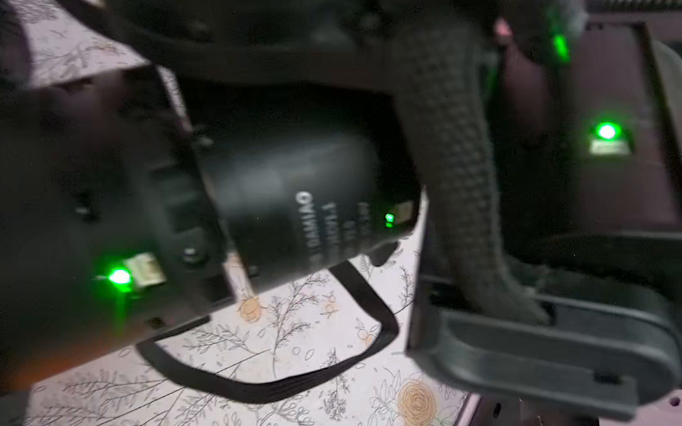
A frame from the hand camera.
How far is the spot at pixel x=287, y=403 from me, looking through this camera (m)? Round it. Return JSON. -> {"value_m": 0.32}
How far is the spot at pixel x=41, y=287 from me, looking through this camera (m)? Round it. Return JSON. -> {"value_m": 0.09}
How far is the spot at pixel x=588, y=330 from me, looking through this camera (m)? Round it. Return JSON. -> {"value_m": 0.07}
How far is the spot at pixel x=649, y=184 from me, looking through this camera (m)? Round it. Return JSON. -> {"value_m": 0.07}
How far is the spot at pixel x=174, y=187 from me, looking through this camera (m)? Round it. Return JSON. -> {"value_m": 0.09}
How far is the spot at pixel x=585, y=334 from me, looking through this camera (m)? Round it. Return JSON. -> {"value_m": 0.07}
